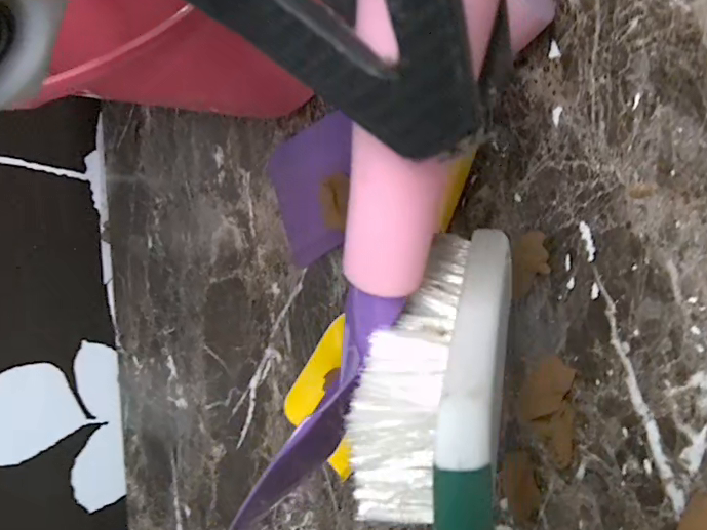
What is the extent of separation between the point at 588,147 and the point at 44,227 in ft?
1.661

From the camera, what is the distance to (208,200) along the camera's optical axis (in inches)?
21.06

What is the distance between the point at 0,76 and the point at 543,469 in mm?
253

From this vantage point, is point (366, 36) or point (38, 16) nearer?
point (366, 36)

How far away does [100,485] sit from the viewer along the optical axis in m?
0.649

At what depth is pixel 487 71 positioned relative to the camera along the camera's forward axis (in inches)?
5.07

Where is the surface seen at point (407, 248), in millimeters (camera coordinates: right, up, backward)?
(12, 3, -136)

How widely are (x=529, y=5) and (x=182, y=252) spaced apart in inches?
13.47

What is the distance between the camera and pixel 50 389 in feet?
2.095

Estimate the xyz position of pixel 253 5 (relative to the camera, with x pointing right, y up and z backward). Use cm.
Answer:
(-1.3, 3.5, -11.1)

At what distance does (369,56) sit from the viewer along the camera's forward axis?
0.365ft

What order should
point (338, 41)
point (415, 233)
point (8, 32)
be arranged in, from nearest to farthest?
point (338, 41) → point (415, 233) → point (8, 32)

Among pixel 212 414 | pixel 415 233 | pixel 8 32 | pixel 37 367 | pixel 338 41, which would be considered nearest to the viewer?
pixel 338 41

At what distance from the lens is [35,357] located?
0.636 meters

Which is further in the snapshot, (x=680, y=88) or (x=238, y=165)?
(x=238, y=165)

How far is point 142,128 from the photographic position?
61.0cm

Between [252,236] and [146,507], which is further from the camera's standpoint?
[146,507]

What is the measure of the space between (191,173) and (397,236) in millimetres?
439

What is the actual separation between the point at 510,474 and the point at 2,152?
1.686 feet

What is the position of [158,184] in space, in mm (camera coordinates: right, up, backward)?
(-143, 56, -588)

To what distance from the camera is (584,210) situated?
1.001 ft

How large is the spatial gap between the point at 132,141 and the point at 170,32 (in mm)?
308

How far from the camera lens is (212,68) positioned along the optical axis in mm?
382
